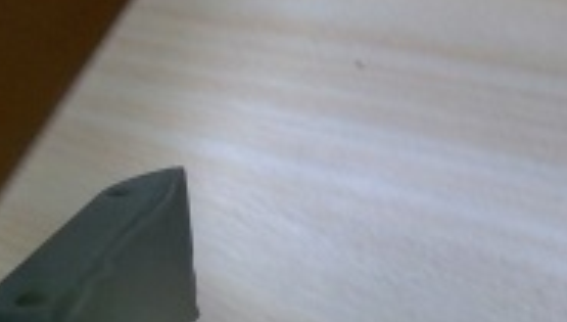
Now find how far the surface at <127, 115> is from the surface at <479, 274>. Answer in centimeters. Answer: Approximately 8.8 cm.
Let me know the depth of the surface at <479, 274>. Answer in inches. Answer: Approximately 4.6 in.
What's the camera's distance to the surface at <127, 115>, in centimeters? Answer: Maybe 15.9 cm.
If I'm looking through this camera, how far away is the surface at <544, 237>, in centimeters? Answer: Around 11.7 cm.
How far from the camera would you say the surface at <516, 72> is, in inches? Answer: The surface at <516, 72> sits about 5.2 in away.
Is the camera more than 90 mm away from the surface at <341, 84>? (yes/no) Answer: yes
